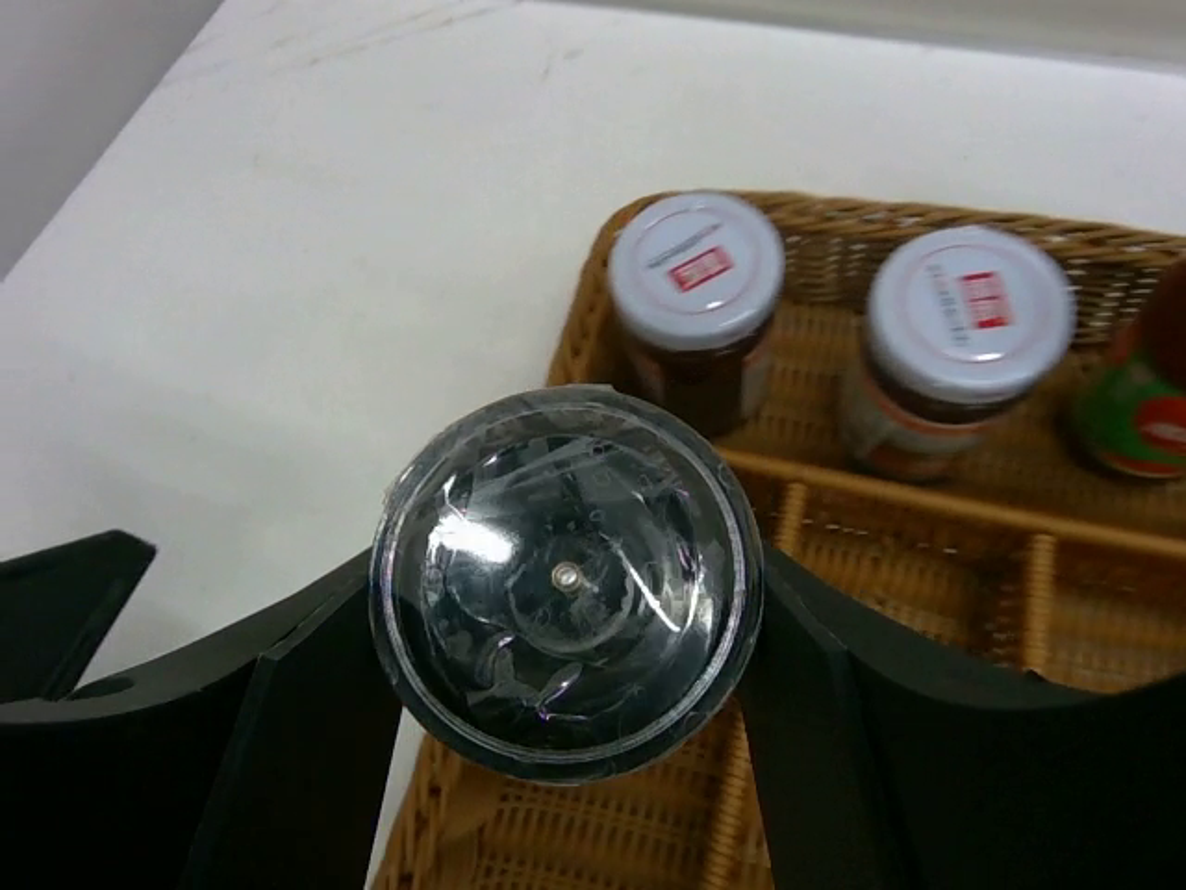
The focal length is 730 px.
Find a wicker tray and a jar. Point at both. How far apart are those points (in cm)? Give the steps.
Wicker tray: pixel (1034, 564), depth ≈ 24.4 cm
Jar: pixel (697, 260), depth ≈ 26.0 cm
Offset across the image ≈ 15.4 cm
Depth offset = 26.0 − 24.4 = 1.6 cm
Distance = √(offset across the image² + depth offset²) = √(15.4² + 1.6²) = 15.5 cm
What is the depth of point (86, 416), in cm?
41.2
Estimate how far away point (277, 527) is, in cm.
36.3
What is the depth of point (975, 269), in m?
0.240
